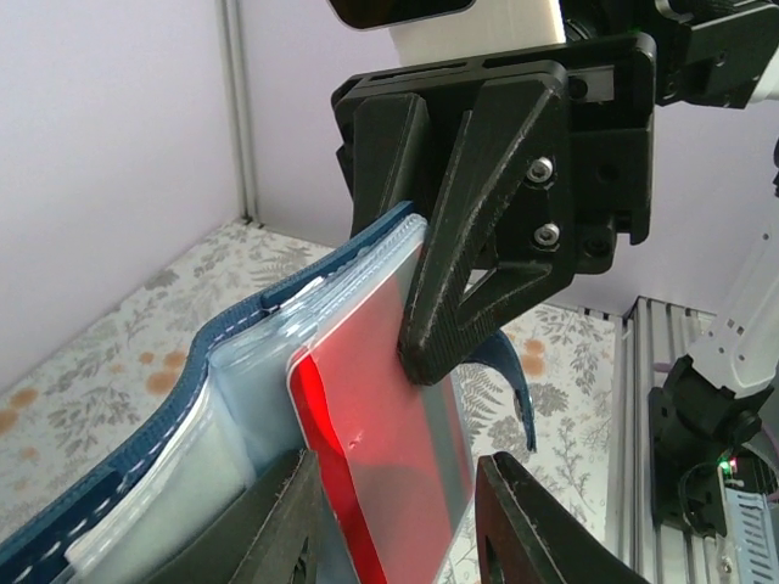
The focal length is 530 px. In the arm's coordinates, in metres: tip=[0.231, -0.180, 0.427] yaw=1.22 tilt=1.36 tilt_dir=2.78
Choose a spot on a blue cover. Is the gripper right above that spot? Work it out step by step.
Blue cover: at (27, 560)
Spot straight below the gripper: (394, 540)
Offset right in the image ≈ -0.044 m
Offset up in the image ≈ -0.027 m
Image right, in the arm's axes = (cos(yaw), sin(yaw)) = (cos(1.22), sin(1.22)) = (0.344, 0.939)
Image up, in the arm's axes = (-sin(yaw), cos(yaw)) = (-0.939, 0.344)
Move = offset right * image right + offset up * image up = -0.044 * (0.344, 0.939) + (-0.027) * (-0.939, 0.344) = (0.010, -0.051) m
Target = tip + move = (0.231, -0.180) + (0.010, -0.051) = (0.241, -0.231) m
Length of the move = sqrt(0.010^2 + (-0.051)^2) = 0.052 m
Lined up (within 0.02 m)? 0.052 >= 0.02, so no
